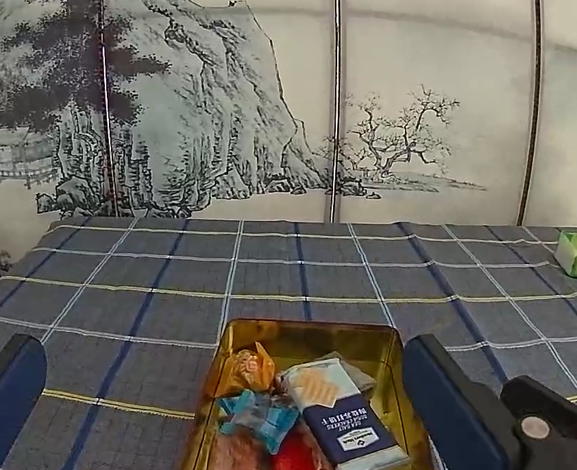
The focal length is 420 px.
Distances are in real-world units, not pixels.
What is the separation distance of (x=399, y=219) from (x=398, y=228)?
0.165 m

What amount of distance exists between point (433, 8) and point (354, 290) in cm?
65.1

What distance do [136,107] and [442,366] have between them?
0.866m

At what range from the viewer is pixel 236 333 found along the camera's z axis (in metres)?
0.425

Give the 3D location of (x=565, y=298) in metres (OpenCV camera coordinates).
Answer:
(0.449, 0.105, 0.568)

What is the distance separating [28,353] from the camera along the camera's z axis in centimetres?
8.9

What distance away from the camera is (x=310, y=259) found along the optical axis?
679 millimetres

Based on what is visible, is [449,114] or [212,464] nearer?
[212,464]

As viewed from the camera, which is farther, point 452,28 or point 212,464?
point 452,28

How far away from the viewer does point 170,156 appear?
2.880ft

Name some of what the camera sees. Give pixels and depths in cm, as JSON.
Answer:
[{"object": "checked cloth", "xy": [117, 320], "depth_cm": 48.6}]

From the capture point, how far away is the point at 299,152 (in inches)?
35.96

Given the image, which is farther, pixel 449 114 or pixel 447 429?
pixel 449 114

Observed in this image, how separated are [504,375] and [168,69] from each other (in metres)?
0.801

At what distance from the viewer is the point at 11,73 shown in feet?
2.439

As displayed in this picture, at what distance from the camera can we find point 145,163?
2.875 feet

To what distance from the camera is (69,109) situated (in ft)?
2.627

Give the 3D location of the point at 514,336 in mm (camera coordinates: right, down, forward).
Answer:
(299, 132, 485)
